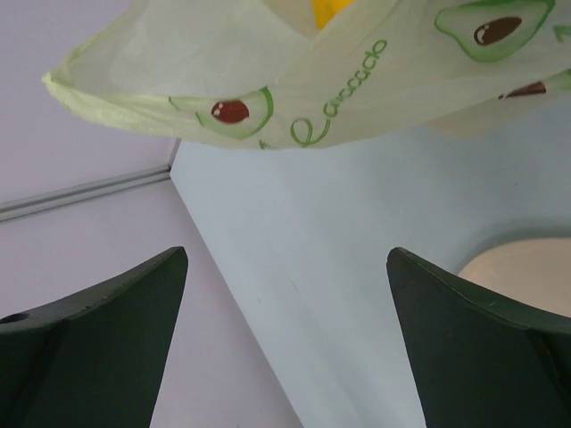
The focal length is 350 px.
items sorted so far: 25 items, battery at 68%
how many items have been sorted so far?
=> 25 items
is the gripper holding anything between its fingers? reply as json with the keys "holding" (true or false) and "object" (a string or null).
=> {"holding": false, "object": null}
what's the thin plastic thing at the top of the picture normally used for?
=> holding or carrying food
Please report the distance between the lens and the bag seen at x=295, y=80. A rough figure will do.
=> The bag seen at x=295, y=80 appears at a camera distance of 207 millimetres.
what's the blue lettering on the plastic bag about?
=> the lettering on the bag is actually green, not blue.
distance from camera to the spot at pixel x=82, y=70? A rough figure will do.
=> The camera is separated from the spot at pixel x=82, y=70 by 255 millimetres.
